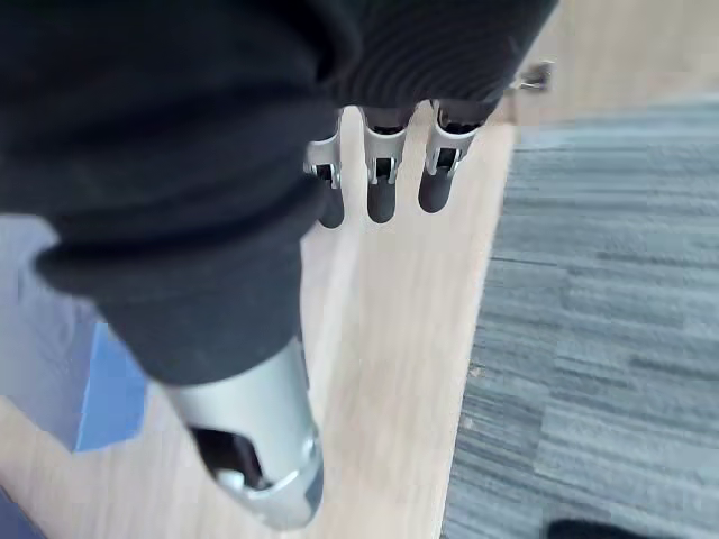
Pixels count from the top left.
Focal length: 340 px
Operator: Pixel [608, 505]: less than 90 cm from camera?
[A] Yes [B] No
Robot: [A]
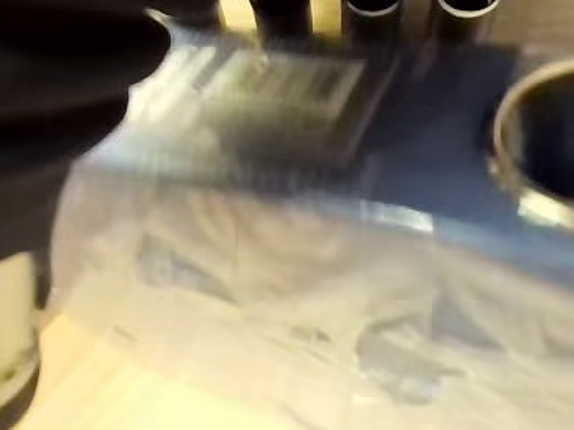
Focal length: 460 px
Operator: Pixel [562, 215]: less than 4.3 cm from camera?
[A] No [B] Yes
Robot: [A]
